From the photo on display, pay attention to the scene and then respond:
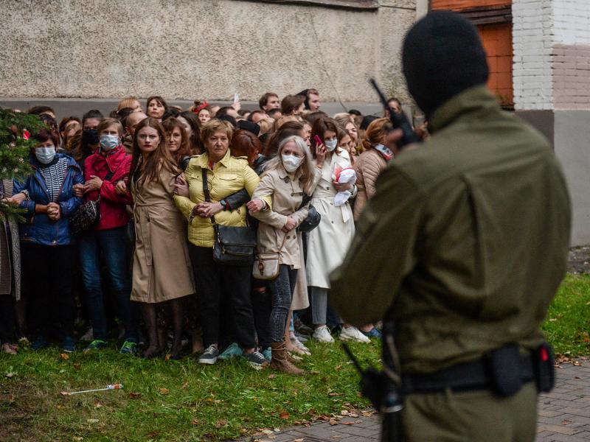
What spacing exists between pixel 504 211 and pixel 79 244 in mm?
6146

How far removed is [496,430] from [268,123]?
7.36 meters

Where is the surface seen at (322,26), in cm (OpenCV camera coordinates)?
(44, -311, 1455)

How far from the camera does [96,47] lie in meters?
11.8

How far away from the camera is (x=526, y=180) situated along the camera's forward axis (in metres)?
2.46

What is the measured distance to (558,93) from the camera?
13.8 m

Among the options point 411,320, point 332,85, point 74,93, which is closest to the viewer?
point 411,320

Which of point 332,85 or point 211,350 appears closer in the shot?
point 211,350

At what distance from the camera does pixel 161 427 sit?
5.88 metres

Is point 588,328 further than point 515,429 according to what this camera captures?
Yes

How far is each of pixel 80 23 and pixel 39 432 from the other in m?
7.16

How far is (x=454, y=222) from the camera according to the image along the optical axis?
239 centimetres

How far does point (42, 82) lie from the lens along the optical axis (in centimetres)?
1136

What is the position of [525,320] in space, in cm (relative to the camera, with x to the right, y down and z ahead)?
(64, 28, 252)

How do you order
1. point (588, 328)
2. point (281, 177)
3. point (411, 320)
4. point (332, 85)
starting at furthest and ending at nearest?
point (332, 85), point (588, 328), point (281, 177), point (411, 320)

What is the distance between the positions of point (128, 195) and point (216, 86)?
5.51 metres

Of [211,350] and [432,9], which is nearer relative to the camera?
[211,350]

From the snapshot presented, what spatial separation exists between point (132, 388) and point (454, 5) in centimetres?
1087

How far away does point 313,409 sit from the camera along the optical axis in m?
6.35

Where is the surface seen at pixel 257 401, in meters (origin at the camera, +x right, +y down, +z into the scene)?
(-0.27, 1.28, 6.45)

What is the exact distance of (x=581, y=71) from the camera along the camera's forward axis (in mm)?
14098

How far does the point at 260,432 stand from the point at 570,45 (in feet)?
32.8

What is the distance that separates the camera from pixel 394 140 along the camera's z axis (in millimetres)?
2671
